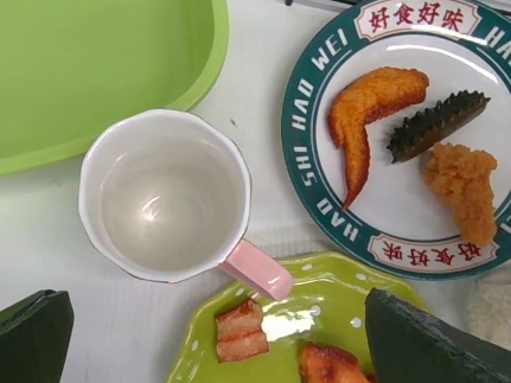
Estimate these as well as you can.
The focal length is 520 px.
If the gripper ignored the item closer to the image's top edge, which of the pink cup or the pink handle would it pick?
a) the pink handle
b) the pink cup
a)
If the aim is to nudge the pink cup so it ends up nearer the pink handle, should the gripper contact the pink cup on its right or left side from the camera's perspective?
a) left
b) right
a)
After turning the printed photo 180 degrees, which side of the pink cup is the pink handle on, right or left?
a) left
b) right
a)
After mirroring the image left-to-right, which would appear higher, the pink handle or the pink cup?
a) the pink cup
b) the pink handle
a)
